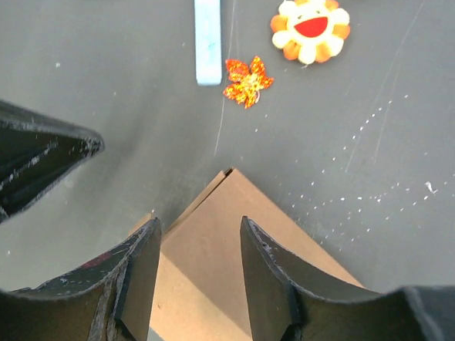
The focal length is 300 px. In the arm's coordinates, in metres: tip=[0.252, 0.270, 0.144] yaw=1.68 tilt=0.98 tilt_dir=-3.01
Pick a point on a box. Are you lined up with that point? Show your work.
Box: at (200, 318)
Where the gripper would land if lowered vertically: (204, 222)
Gap right in the image ≈ -0.001 m
Gap up in the image ≈ -0.057 m
Image right, in the arm's axes = (cos(yaw), sin(yaw)) = (cos(1.68), sin(1.68)) = (-0.109, 0.994)
Image up, in the arm's axes = (-sin(yaw), cos(yaw)) = (-0.994, -0.109)
Move = gap right · image right + gap up · image up = -0.001 · (-0.109, 0.994) + (-0.057) · (-0.994, -0.109) = (0.057, 0.005) m
Goal = tip + move = (0.252, 0.270) + (0.057, 0.005) = (0.309, 0.275) m
Length of the move = √(0.057² + 0.005²) = 0.057 m
Lined up (within 0.02 m)? 0.057 ≥ 0.02, so no
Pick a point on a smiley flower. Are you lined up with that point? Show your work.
Smiley flower: at (310, 26)
Where the gripper would land if lowered vertically: (204, 222)
Gap right in the image ≈ 0.091 m
Gap up in the image ≈ 0.171 m
Image right, in the arm's axes = (cos(yaw), sin(yaw)) = (cos(1.68), sin(1.68)) = (-0.109, 0.994)
Image up, in the arm's axes = (-sin(yaw), cos(yaw)) = (-0.994, -0.109)
Move = gap right · image right + gap up · image up = 0.091 · (-0.109, 0.994) + 0.171 · (-0.994, -0.109) = (-0.180, 0.072) m
Goal = tip + move = (0.252, 0.270) + (-0.180, 0.072) = (0.072, 0.342) m
Length of the move = √((-0.180)² + 0.072²) = 0.194 m
Lined up (within 0.02 m)? 0.194 ≥ 0.02, so no
